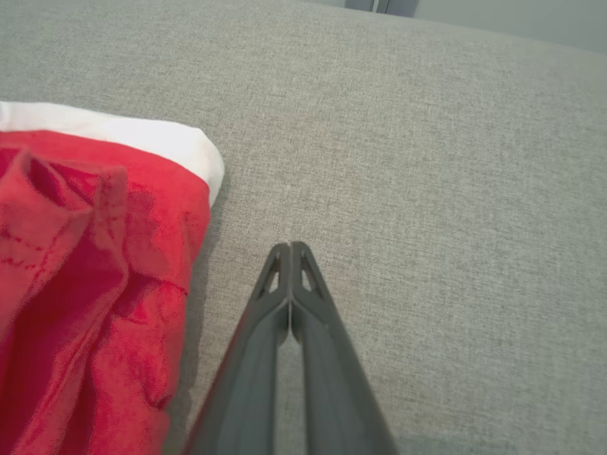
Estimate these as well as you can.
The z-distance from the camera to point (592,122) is 7.7 in.
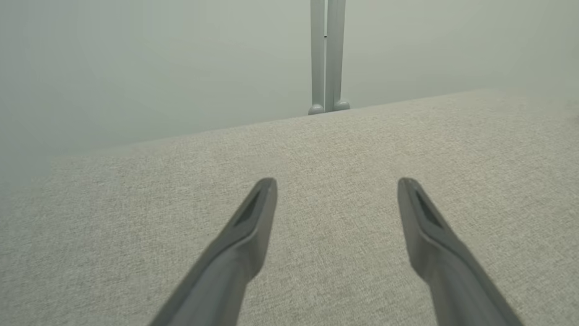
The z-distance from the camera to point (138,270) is 7.6 in.
